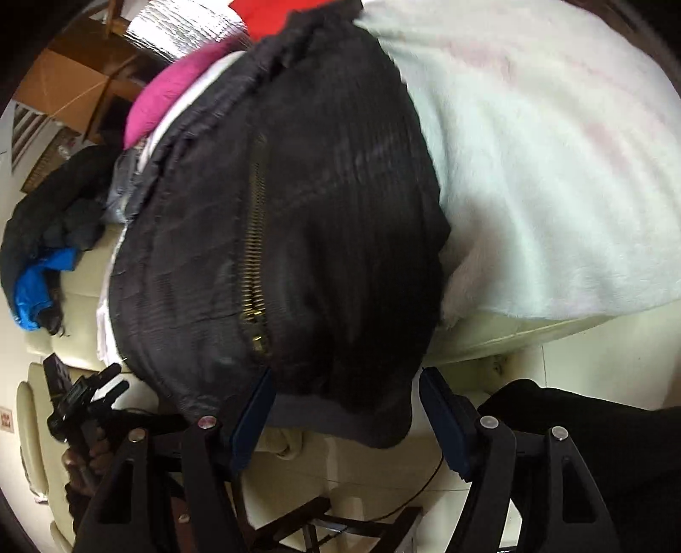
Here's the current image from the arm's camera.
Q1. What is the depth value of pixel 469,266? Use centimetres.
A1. 9.6 cm.

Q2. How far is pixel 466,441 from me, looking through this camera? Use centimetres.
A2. 6.3 cm.

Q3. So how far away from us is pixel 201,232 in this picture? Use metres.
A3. 0.169 m.

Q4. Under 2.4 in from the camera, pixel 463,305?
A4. No.

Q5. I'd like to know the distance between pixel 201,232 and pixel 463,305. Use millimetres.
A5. 177 mm.

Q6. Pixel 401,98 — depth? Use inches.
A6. 3.7 in.

